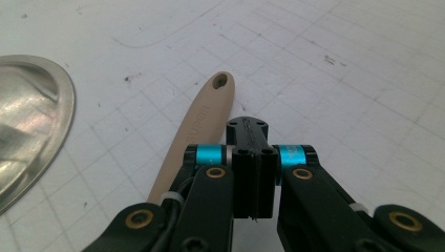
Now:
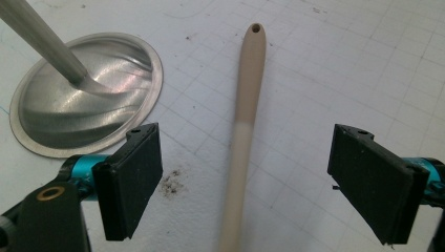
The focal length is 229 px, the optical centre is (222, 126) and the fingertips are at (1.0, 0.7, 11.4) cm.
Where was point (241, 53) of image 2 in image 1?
[186, 117]
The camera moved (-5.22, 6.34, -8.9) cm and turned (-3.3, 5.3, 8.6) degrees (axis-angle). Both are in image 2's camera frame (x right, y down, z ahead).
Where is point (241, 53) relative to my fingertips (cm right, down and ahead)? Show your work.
Match in image 1: (186, 117)
Lens distortion: small
Corrected for the turn = (186, 117) rotated by (3.3, -5.3, -8.6) degrees = (162, 111)
Disparity in x = 162 − 241 = -79 px
Pixels from centre = 162 − 222 = -60 px
Depth = (focal length × move right − pixels from centre × move ahead) ÷ disparity = (229 × (-5.22) − (-60) × (-8.9)) ÷ (-79) = (-1195.38 − 534) ÷ (-79) = -1729.38 ÷ (-79) = 21.9 cm
Right of the camera = (x − centre x) × depth ÷ focal length = (241 − 222) × 21.9 ÷ 229 = 1.8 cm
Down from the camera = (y − centre y) × depth ÷ focal length = (53 − 126) × 21.9 ÷ 229 = -7.0 cm
From the fingertips = (right, down, depth) − fingertips = (1.8, -7.0, 21.9) − (1.0, 0.7, 11.4) = (0.8, -7.7, 10.5) cm
Between the fingers? no
